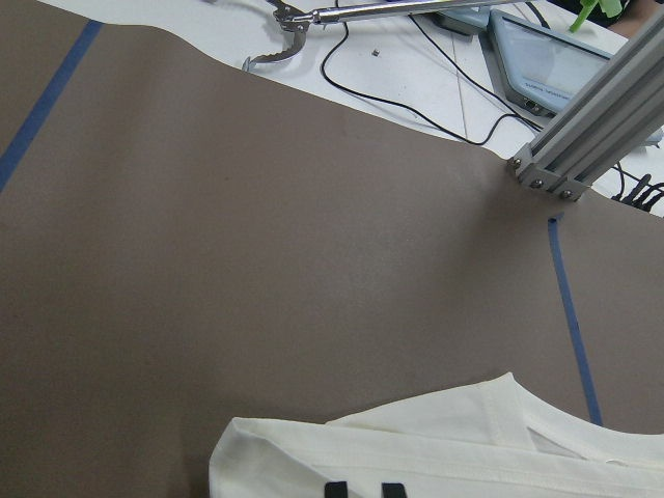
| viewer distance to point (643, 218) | 49cm |
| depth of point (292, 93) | 40cm |
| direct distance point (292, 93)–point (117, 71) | 13cm |
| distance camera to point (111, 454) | 22cm |
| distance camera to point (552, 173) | 42cm |
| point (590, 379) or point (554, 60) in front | point (590, 379) |
